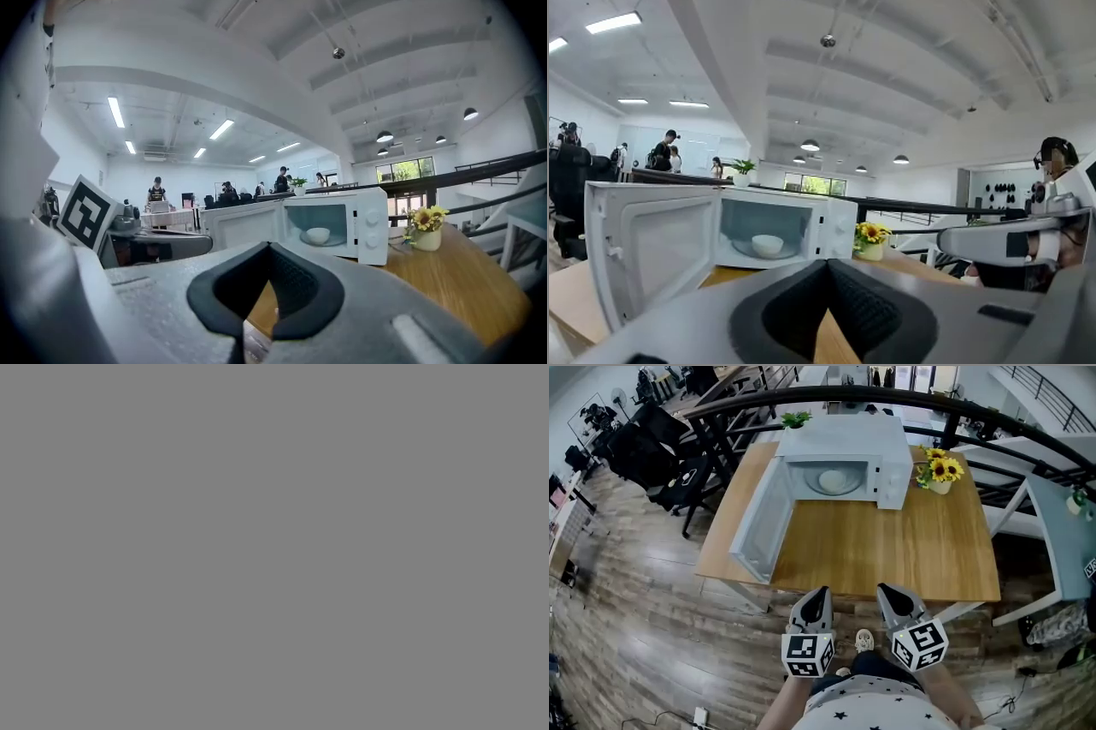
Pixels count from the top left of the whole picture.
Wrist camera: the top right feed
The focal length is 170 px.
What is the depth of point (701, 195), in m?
0.348
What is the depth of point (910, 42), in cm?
231.1
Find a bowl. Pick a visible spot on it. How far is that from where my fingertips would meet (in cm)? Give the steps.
Where the fingertips would meet: pixel (837, 257), depth ≈ 11.0 cm
Bowl: pixel (767, 245), depth ≈ 49.6 cm
Ahead = object depth − fingertip depth = 49.6 − 11.0 = 38.6 cm
Right of the fingertips ≈ -18.9 cm
Down from the fingertips ≈ 15.5 cm
Total distance = √(ahead² + right² + down²) = √(38.6² + (-18.9)² + 15.5²) = 45.7 cm
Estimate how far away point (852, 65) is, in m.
3.202
